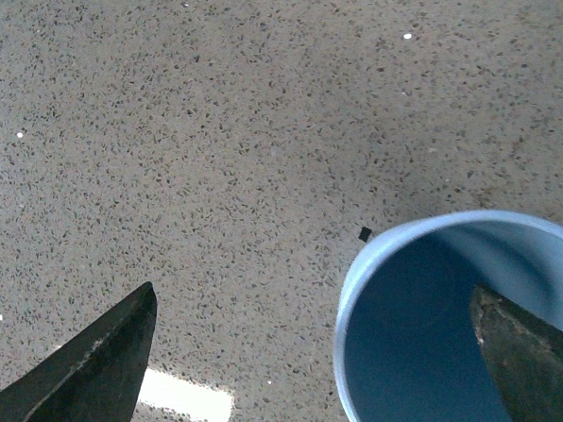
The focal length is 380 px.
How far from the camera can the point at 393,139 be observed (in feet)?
0.685

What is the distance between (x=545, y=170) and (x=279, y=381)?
0.600ft

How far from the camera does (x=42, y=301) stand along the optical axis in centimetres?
22.8

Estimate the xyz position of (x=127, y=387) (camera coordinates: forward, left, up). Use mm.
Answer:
(83, 35, -40)

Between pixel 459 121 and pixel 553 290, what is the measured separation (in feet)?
0.370

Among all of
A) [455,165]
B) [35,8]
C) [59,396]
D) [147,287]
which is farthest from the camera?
[35,8]

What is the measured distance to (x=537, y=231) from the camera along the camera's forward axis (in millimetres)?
104

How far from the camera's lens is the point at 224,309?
21.6 centimetres

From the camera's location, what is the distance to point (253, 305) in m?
0.214

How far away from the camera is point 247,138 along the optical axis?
21.8cm

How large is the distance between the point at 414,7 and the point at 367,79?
4.8 centimetres

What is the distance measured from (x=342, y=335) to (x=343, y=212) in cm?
11.5

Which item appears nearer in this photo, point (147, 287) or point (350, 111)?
point (147, 287)

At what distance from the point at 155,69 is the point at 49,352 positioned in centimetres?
18.6

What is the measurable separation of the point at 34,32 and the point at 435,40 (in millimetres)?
246

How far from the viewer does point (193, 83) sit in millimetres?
223

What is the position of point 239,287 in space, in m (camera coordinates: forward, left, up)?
(0.216, 0.024, -0.044)

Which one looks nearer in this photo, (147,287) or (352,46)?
(147,287)

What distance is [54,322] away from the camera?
0.227m

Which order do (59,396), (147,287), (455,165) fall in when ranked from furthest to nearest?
(455,165) > (147,287) > (59,396)

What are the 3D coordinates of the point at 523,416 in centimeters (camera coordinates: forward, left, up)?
(8.2, -5.3, -4.5)

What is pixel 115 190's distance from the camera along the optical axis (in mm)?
226

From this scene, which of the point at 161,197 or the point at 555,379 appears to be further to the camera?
the point at 161,197
